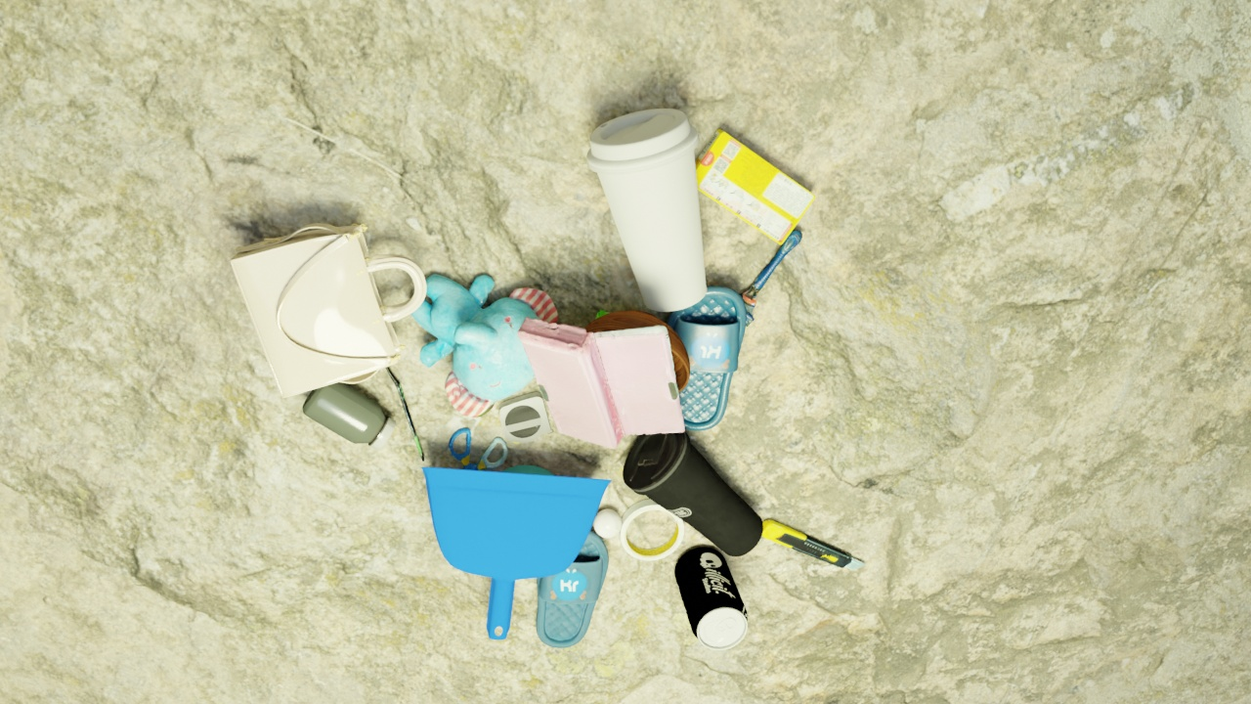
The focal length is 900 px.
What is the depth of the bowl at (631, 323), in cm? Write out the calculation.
Opposite edges: (594, 319), (689, 380)
Physical size ≈ 13.9 cm
Size in the image = sqrt((689 - 594)^2 + (380 - 319)^2) = 113 px
Distance = focal length * physical size / size in the image = 900 * 13.9 / 113 = 110.7 cm
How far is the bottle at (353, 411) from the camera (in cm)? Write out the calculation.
Opposite edges: (311, 391), (389, 436)
Physical size ≈ 11.4 cm
Size in the image = sqrt((389 - 311)^2 + (436 - 391)^2) = 90 px
Distance = focal length * physical size / size in the image = 900 * 11.4 / 90 = 114.0 cm
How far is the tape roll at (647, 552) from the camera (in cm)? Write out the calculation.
Opposite edges: (620, 531), (684, 530)
Physical size ≈ 9.3 cm
Size in the image = sqrt((684 - 620)^2 + (531 - 530)^2) = 64 px
Distance = focal length * physical size / size in the image = 900 * 9.3 / 64 = 130.8 cm
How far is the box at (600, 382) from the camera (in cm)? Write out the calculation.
Opposite edges: (524, 321), (684, 431)
Physical size ≈ 23.7 cm
Size in the image = sqrt((684 - 524)^2 + (431 - 321)^2) = 194 px
Distance = focal length * physical size / size in the image = 900 * 23.7 / 194 = 109.9 cm
